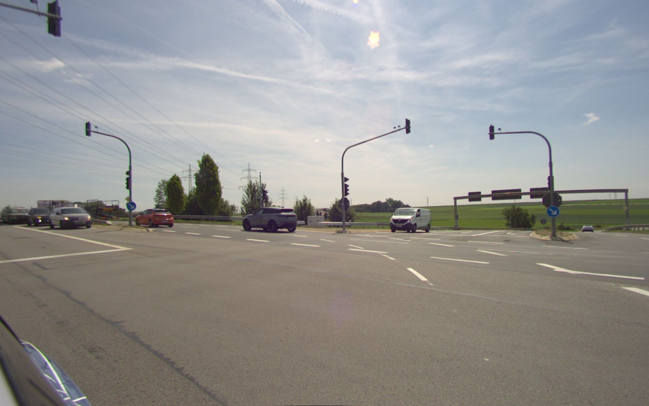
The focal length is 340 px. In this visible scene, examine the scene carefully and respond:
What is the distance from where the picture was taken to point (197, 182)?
47021mm

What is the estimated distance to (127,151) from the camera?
22.7m

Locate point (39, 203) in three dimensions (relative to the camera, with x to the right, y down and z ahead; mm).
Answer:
(-28609, 162, 34469)

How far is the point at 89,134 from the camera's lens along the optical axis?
21.3m

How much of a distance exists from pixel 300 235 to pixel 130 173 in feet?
41.1

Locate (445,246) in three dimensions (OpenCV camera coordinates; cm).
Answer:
(525, 179, 1404)

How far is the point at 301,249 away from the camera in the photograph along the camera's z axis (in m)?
12.2

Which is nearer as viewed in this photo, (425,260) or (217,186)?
(425,260)

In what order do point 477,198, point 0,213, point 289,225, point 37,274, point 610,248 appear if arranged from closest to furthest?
point 37,274
point 610,248
point 289,225
point 0,213
point 477,198

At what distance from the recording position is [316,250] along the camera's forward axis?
1182 centimetres

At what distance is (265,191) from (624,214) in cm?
4443

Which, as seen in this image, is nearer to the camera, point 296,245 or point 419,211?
point 296,245

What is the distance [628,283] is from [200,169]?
1849 inches

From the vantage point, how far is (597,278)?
6.95 meters

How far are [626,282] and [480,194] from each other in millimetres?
61928

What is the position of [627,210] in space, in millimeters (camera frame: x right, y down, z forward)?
(37857, 1002, 41383)

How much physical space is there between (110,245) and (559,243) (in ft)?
67.0

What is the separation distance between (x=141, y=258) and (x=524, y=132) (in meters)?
20.2

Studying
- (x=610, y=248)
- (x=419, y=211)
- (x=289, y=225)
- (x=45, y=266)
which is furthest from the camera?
(x=419, y=211)

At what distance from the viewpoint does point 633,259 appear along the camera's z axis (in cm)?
1008

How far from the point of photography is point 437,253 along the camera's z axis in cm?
1117

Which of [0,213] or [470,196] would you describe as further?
[470,196]

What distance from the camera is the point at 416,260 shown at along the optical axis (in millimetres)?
9122
